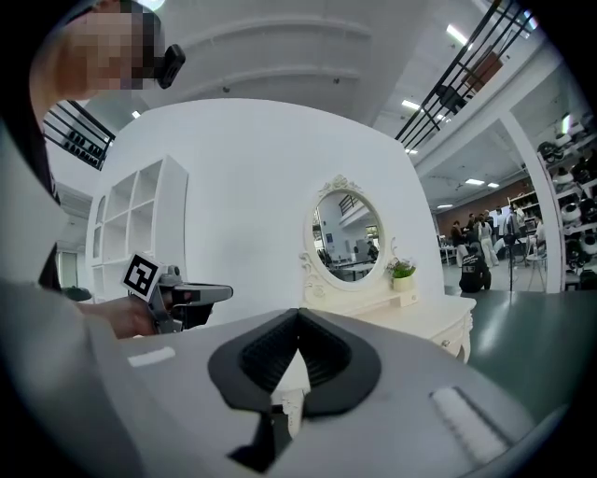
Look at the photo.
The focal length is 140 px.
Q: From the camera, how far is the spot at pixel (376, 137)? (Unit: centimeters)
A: Estimated at 103.3 cm.
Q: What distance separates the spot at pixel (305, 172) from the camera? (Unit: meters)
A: I'd estimate 0.919 m.
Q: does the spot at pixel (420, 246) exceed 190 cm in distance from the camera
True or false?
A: false
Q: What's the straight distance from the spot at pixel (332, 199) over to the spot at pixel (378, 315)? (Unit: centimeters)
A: The distance is about 74.9 cm.
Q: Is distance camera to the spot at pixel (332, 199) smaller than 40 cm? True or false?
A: false
